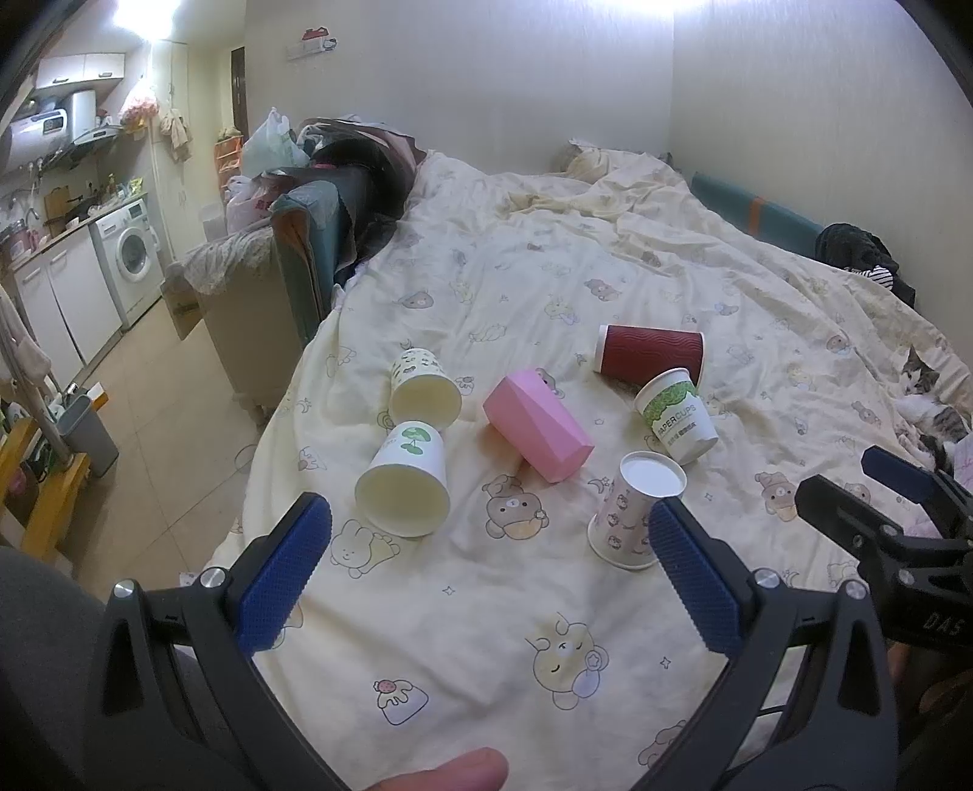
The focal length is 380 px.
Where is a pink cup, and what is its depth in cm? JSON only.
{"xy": [538, 426], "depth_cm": 31.9}
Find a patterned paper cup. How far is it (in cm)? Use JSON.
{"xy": [632, 510], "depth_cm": 23.7}
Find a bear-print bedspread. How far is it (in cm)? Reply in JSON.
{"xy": [486, 609], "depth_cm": 21.7}
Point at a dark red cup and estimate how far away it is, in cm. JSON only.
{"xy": [650, 353], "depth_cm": 39.6}
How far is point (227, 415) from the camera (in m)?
1.05
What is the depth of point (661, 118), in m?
1.40
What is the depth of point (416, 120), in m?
1.27
